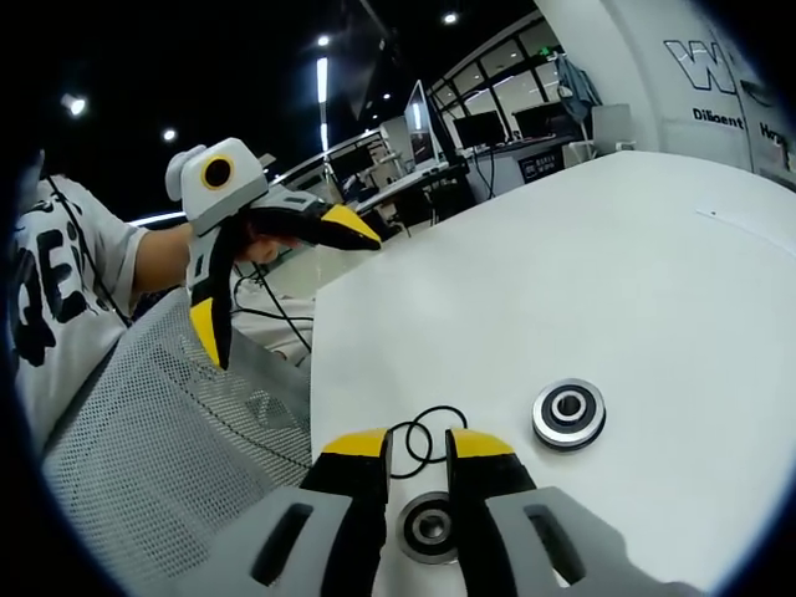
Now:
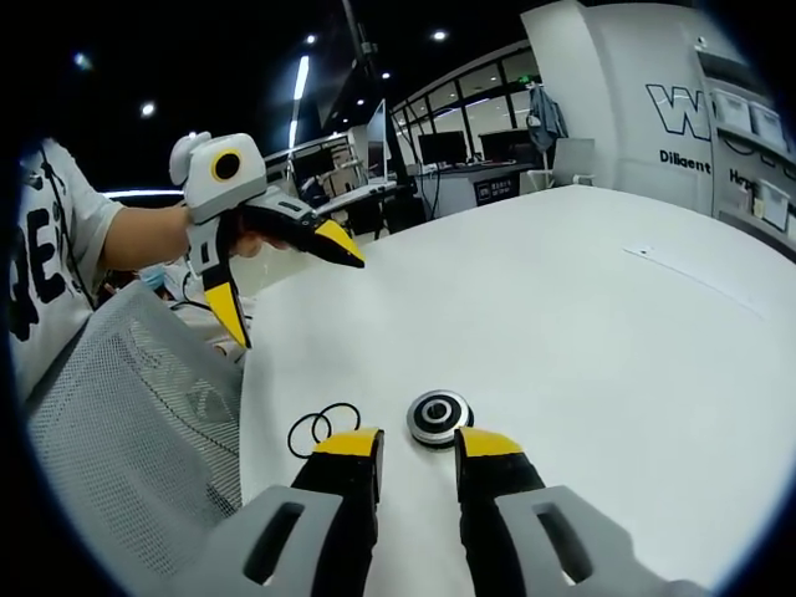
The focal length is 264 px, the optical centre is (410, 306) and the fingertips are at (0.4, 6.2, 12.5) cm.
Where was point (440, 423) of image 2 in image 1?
[574, 420]
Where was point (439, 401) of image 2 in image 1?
[570, 393]
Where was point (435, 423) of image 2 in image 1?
[568, 421]
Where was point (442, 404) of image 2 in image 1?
[574, 397]
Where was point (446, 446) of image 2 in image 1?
[580, 447]
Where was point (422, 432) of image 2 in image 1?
[550, 431]
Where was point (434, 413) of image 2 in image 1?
[565, 408]
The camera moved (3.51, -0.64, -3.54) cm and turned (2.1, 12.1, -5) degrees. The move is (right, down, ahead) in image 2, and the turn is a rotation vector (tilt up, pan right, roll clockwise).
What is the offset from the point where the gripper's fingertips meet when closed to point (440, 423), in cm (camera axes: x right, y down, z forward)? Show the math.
Same point in image 1: (574, 420)
Lens distortion: too large to triangulate
Depth by eye ≈ 15.3 cm
Right of the camera ≈ 1.9 cm
Down from the camera ≈ 7.3 cm
Offset = (right, down, depth) - fingertips = (1.9, 7.3, 15.3) - (0.4, 6.2, 12.5) = (1.5, 1.1, 2.8) cm
Between the fingers? no
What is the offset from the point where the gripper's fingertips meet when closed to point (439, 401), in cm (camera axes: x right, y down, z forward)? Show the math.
Same point in image 1: (570, 393)
Lens distortion: too large to triangulate
Depth by eye ≈ 16.8 cm
Right of the camera ≈ 1.9 cm
Down from the camera ≈ 6.3 cm
Offset = (right, down, depth) - fingertips = (1.9, 6.3, 16.8) - (0.4, 6.2, 12.5) = (1.5, 0.1, 4.3) cm
Between the fingers? no
